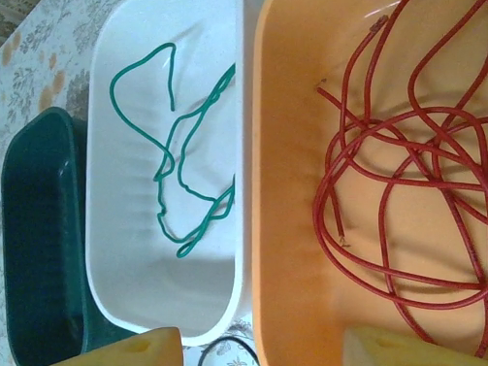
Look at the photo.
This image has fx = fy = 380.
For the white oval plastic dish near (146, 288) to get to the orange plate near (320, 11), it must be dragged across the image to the right.
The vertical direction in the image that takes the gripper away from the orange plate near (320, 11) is down.
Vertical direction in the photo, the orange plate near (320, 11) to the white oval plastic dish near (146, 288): down.
